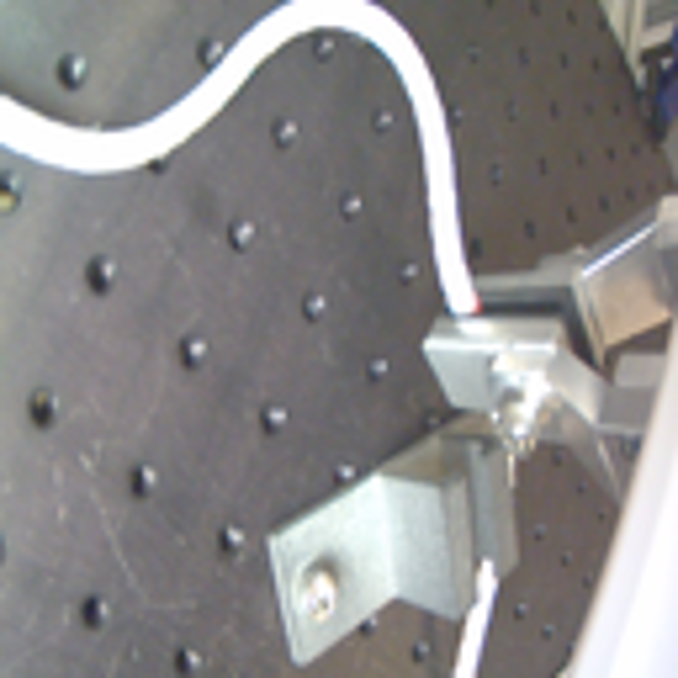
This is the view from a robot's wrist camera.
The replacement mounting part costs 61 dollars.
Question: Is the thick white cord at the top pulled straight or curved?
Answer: Curved

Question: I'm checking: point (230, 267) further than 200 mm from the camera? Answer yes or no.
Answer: No.

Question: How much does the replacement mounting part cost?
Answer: 61 dollars

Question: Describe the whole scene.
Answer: A dark surface with a regular grid of holes fills most of the view, with a thick white cable looping across the top. Shiny metal brackets and clamps stand on the right and lower middle, one of them held by a screw. A pale, out-of-focus shape covers the lower right edge.

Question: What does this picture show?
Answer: It shows a white cable running to a metal clamp beside an angled metal bracket on a dark board full of holes.

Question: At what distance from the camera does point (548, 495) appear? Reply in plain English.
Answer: Around 204 mm.

